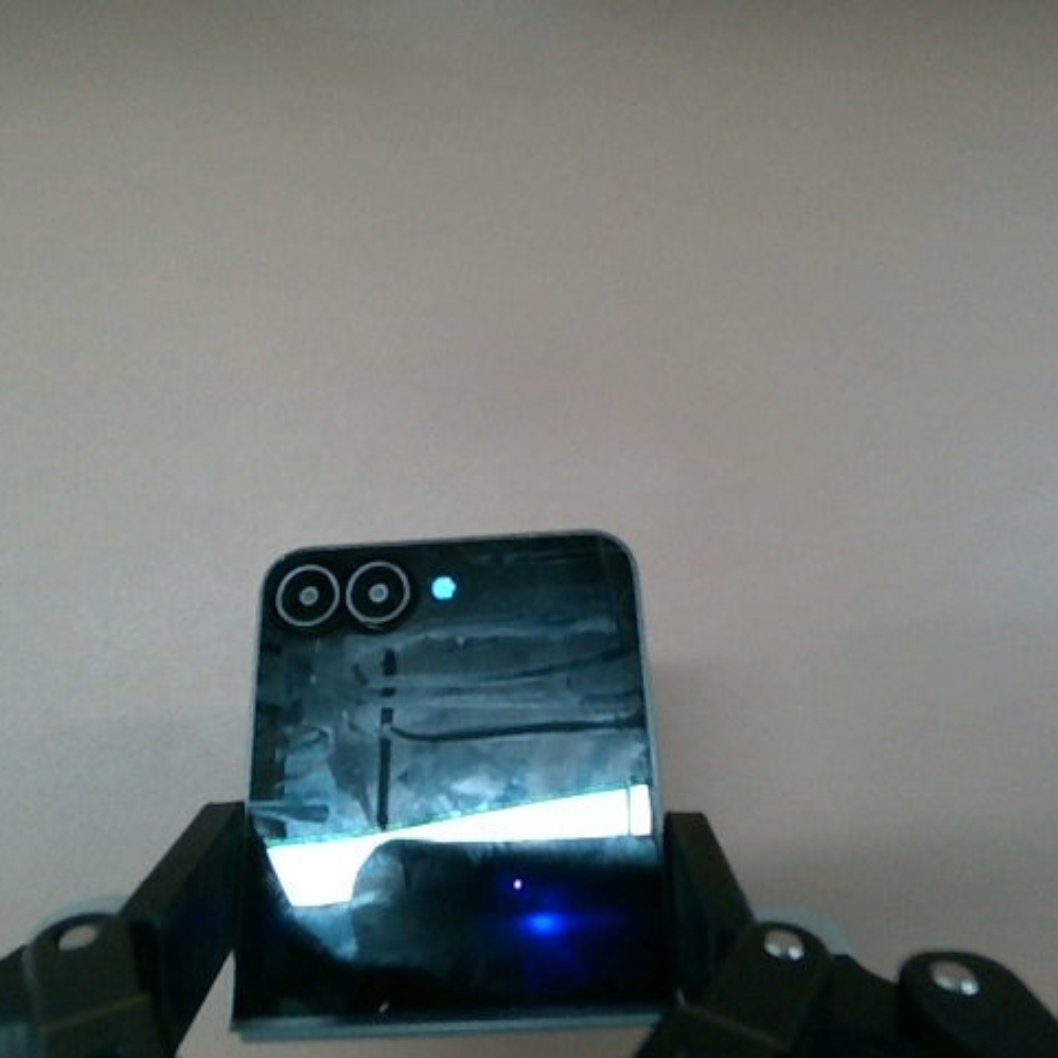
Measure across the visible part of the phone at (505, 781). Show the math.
Physical size ~ 7.1 cm
Edge pixels: (249, 793), (656, 775)
Size in pixels = sqrt((656 - 249)**2 + (793 - 775)**2) = 407 px
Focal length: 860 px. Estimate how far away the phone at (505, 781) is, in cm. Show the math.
Depth = focal length * physical size / size in pixels = 860 * 7.1 / 407 = 15.0 cm
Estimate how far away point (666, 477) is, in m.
0.292
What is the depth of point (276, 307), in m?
0.304
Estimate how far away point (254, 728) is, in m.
0.154
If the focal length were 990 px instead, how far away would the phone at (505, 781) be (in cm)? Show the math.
Depth = focal length * physical size / size in pixels = 990 * 7.1 / 407 = 17.3 cm
